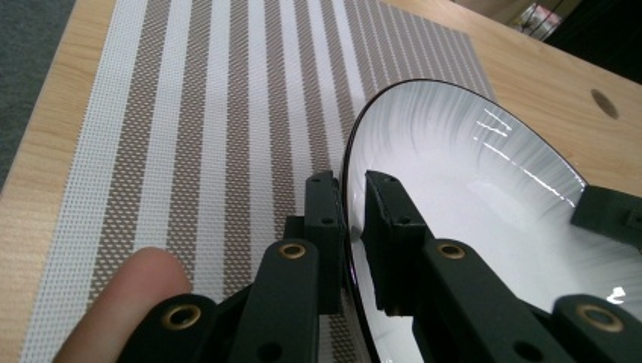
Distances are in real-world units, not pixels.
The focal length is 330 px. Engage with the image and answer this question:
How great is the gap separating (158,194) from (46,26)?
1.036 meters

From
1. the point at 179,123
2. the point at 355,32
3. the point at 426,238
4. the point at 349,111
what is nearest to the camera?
the point at 426,238

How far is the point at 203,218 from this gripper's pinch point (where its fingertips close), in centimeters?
6.7

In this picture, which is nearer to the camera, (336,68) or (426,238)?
(426,238)

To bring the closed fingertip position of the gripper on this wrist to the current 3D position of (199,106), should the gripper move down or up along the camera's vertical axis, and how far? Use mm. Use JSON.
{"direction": "up", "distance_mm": 45}

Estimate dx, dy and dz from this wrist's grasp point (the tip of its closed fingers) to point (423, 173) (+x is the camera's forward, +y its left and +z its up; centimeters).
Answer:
(6.5, -4.6, 1.2)

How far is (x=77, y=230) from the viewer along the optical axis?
12.0 cm

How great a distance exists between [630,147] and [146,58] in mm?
508

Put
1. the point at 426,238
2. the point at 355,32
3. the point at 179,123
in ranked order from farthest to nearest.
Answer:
the point at 355,32
the point at 179,123
the point at 426,238

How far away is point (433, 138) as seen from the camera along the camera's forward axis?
0.589ft

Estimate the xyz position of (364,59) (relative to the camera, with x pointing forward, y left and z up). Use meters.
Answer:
(0.241, -0.031, 0.090)

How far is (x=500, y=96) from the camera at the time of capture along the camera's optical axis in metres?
0.307

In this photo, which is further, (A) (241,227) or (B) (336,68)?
(B) (336,68)

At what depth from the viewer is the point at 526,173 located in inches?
7.43

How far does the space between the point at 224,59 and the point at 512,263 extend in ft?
0.648

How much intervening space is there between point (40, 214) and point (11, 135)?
0.813 m

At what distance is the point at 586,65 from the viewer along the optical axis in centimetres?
46.1

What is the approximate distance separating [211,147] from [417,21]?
0.242 metres

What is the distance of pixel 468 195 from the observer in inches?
7.38

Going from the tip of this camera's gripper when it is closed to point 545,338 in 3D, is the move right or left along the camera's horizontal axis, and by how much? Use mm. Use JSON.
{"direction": "right", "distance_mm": 24}

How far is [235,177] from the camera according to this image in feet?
0.511

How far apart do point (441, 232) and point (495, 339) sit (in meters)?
0.130

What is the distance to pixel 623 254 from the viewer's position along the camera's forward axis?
0.168m

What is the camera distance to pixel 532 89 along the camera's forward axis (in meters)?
0.344

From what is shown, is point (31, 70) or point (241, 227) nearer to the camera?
point (241, 227)

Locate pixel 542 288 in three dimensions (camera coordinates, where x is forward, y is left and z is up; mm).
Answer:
(177, -120, -58)

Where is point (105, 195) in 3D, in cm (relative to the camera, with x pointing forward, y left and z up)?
(12.9, 8.5, -0.6)
